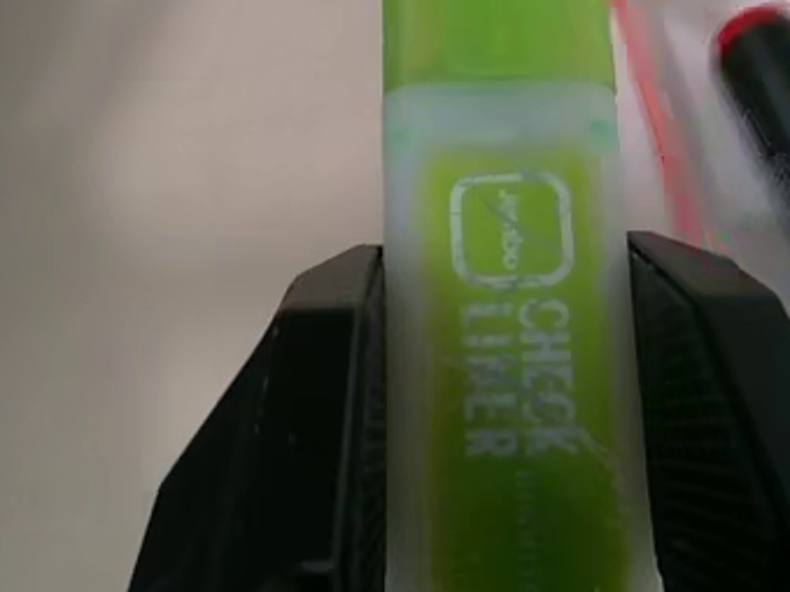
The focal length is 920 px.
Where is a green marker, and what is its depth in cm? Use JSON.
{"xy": [492, 311], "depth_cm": 8.4}
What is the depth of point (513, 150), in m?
0.088
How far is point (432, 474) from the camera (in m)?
0.081
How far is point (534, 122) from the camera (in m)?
0.089
